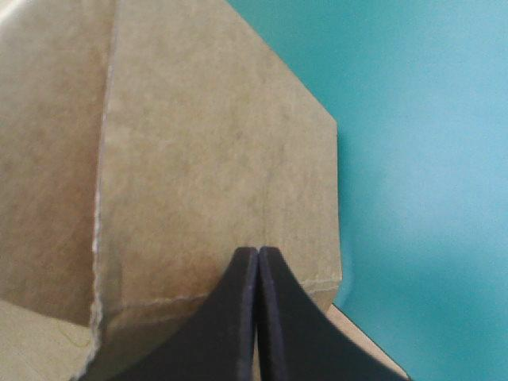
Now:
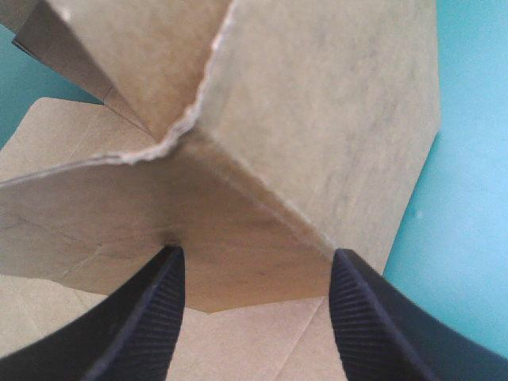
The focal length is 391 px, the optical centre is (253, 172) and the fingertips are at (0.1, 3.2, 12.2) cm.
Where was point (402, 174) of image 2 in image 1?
[318, 186]
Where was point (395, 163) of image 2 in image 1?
[307, 183]
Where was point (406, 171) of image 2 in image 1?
[321, 181]
